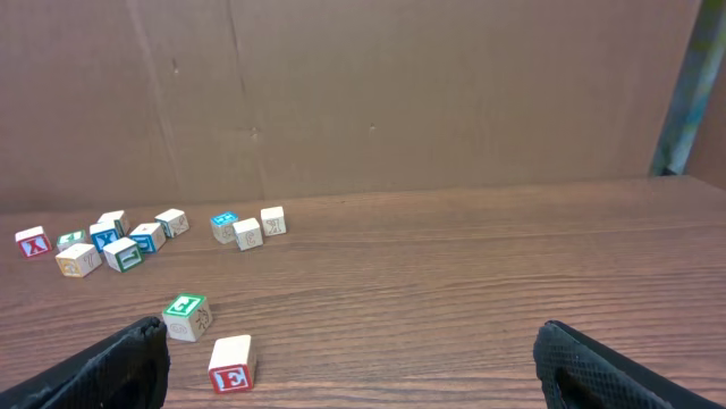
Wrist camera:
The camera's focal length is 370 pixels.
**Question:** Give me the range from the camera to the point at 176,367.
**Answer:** ~0.324 m.

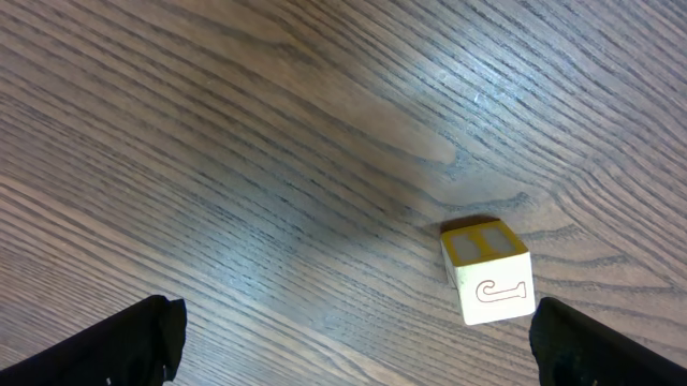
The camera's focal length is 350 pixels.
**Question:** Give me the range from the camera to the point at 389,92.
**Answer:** ~0.145 m.

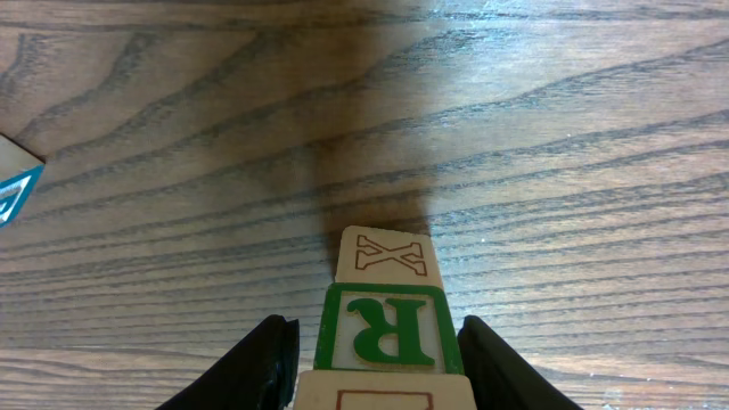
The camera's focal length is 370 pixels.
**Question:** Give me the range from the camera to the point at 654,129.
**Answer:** ~0.105 m.

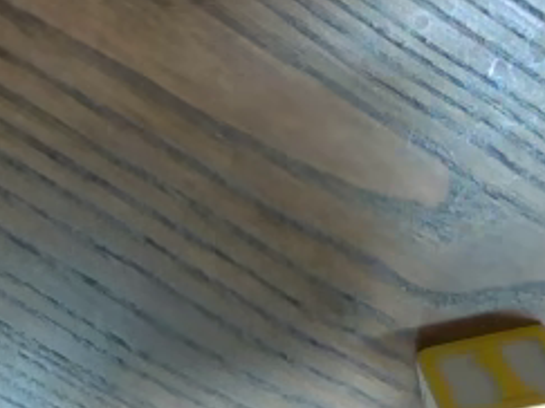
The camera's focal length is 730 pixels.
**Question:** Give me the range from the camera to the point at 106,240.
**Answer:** ~0.158 m.

